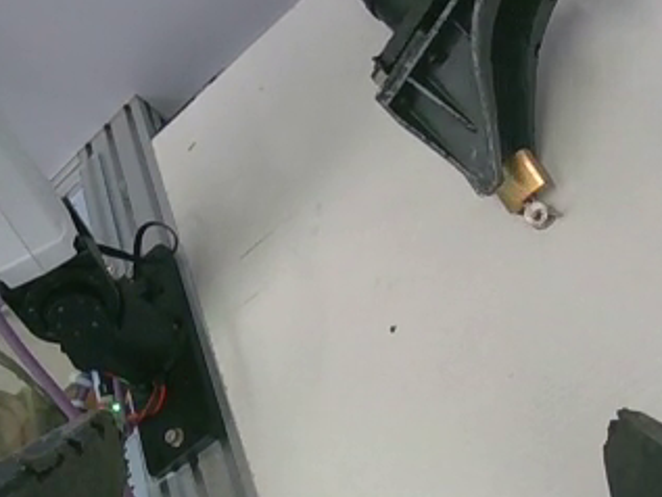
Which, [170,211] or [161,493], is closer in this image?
[161,493]

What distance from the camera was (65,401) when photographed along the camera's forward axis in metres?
0.600

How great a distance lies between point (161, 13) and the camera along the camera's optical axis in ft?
2.618

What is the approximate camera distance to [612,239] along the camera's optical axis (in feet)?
1.463

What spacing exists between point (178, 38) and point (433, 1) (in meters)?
0.423

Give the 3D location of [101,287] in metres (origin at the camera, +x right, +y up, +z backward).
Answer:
(-0.152, -0.027, -0.550)

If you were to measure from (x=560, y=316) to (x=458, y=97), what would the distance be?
138mm

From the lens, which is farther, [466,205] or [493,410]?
[466,205]

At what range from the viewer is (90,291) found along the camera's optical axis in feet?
1.781

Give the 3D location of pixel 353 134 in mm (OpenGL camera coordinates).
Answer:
(18, 83, -616)

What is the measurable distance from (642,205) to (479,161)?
0.096 metres

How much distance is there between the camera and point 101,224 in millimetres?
780

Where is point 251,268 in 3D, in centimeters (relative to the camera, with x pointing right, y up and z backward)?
(-5.9, -1.6, -62.0)

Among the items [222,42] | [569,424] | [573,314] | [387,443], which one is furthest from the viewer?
[222,42]

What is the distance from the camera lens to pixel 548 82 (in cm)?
52.5

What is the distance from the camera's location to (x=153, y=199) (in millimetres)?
742

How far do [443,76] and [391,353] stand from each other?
0.169m

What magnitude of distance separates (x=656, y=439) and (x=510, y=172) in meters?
0.377

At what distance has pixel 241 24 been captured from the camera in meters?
0.831

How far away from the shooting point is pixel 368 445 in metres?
0.483

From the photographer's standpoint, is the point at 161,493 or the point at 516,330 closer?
the point at 516,330

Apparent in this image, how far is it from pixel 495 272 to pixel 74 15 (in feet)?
1.611

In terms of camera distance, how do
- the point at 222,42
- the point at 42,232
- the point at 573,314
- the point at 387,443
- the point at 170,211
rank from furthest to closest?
the point at 222,42 > the point at 170,211 > the point at 42,232 > the point at 387,443 > the point at 573,314
